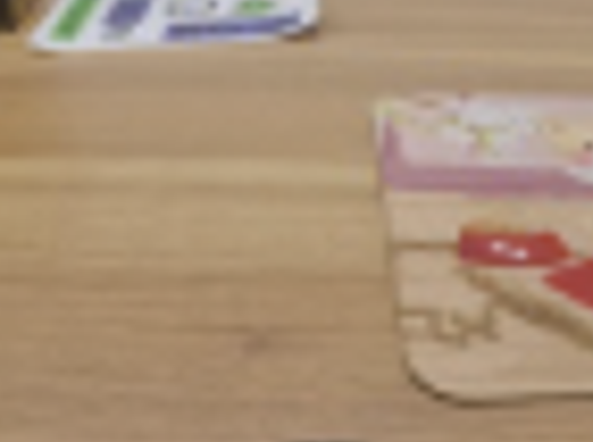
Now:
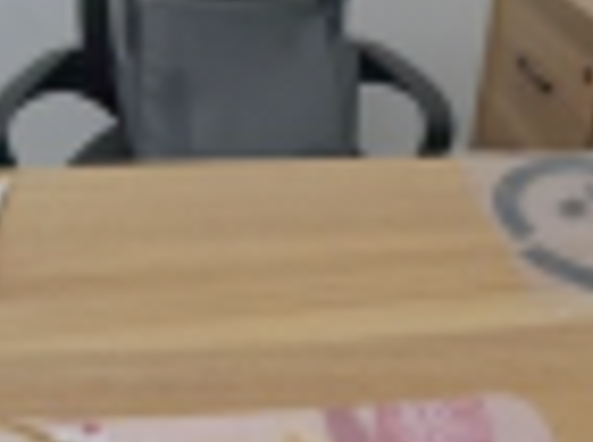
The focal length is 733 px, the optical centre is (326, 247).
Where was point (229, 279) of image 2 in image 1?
[532, 32]
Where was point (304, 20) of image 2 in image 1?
out of view
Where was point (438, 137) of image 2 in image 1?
out of view
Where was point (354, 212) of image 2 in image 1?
out of view
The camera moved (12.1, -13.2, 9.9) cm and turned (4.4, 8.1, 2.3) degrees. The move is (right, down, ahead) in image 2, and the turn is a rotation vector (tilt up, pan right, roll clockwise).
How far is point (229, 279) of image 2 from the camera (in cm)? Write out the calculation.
Match in image 1: (532, 32)
Lens distortion: too large to triangulate
Depth by eye ≈ 40.3 cm
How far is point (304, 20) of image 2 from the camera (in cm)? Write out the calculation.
Match in image 1: out of view, so can't triangulate
Depth by eye ≈ 102.0 cm
